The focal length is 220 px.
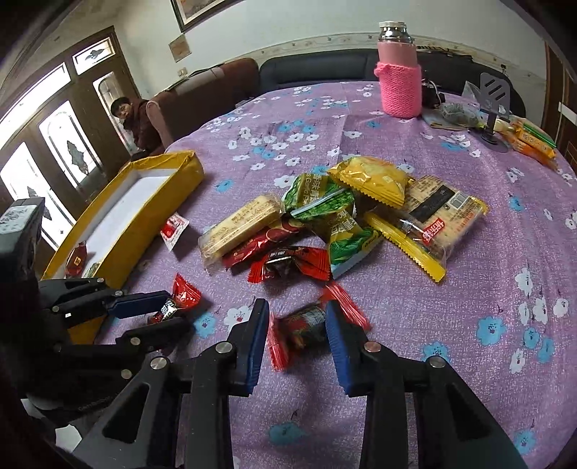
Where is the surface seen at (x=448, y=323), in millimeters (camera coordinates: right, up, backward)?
(101, -50, -114)

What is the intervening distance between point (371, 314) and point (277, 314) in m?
0.064

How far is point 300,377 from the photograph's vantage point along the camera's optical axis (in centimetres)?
11.9

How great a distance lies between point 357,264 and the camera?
0.159 metres

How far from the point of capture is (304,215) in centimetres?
15.2

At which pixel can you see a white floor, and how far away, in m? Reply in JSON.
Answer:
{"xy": [123, 207], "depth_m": 0.307}

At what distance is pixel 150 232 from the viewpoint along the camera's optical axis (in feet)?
0.734

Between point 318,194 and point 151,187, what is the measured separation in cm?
31.3

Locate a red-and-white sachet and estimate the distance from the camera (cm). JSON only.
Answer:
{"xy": [175, 229], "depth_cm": 20.9}

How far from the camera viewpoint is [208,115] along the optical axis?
122.9 cm

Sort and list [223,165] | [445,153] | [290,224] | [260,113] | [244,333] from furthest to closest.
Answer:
[260,113], [223,165], [445,153], [290,224], [244,333]

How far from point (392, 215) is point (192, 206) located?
0.230 meters

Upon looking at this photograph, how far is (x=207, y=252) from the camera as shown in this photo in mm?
181

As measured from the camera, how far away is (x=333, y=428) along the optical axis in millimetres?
94

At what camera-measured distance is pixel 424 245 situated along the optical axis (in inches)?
5.53

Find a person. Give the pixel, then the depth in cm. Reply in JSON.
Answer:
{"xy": [135, 123], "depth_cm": 120.9}

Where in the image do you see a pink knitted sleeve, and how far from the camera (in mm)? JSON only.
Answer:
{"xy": [400, 83], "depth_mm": 255}

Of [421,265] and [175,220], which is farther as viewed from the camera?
[175,220]

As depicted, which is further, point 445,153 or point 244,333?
point 445,153

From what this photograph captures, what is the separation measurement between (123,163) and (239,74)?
2.152m

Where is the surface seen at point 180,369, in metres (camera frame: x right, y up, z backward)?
(-0.043, -0.045, -0.066)

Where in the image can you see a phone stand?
(494,105)
